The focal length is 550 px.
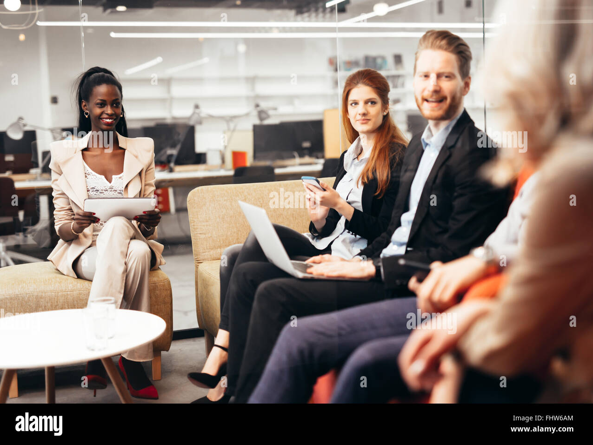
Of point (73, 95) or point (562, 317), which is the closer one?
point (562, 317)

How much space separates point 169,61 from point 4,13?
42.6 inches

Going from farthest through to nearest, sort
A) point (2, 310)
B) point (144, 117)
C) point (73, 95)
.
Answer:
point (144, 117), point (73, 95), point (2, 310)

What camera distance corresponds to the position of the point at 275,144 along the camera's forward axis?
3533mm

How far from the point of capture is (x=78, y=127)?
2533 mm

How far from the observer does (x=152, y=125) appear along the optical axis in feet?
11.3

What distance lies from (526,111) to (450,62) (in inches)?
14.5

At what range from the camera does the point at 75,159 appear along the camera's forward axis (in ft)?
7.83

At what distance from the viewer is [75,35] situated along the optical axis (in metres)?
3.59

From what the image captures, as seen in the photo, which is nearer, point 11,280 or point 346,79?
point 346,79

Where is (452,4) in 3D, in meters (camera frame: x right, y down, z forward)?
(0.43, -0.60, 1.50)

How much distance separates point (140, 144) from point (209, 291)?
747mm

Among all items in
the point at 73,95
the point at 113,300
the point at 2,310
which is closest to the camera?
the point at 113,300

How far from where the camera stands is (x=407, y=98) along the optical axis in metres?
1.57

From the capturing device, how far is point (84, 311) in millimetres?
1629

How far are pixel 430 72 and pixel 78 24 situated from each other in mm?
2892

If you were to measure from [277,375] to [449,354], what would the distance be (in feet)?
1.52

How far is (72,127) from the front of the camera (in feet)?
12.4

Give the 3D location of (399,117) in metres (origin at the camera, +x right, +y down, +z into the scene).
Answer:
(0.31, -0.32, 1.64)

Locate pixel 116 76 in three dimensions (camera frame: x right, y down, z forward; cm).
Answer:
(-83, -67, 251)

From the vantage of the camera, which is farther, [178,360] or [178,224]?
[178,224]

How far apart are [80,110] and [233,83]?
1663mm

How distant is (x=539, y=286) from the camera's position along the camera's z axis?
1056 millimetres
